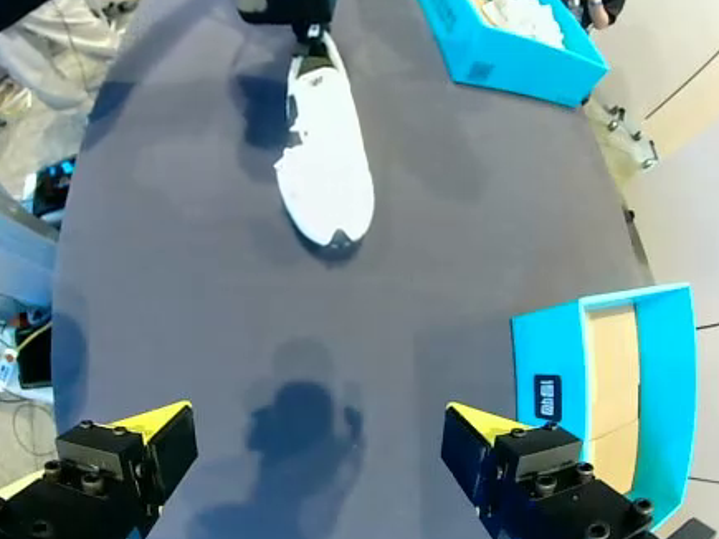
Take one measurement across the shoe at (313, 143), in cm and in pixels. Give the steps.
Real span ≈ 9.3 cm
Edges: (283, 151), (361, 133)
Span in the image = sqrt((361 - 283)^2 + (151 - 133)^2) = 80 px
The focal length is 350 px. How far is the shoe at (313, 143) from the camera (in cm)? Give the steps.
Distance from the camera = focal length * real span / span in the image = 350 * 9.3 / 80 = 40.7 cm
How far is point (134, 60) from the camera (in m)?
0.497
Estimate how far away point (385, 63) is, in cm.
50.6
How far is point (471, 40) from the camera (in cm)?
41.0
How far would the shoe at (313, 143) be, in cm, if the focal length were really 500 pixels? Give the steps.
Distance from the camera = focal length * real span / span in the image = 500 * 9.3 / 80 = 58.1 cm
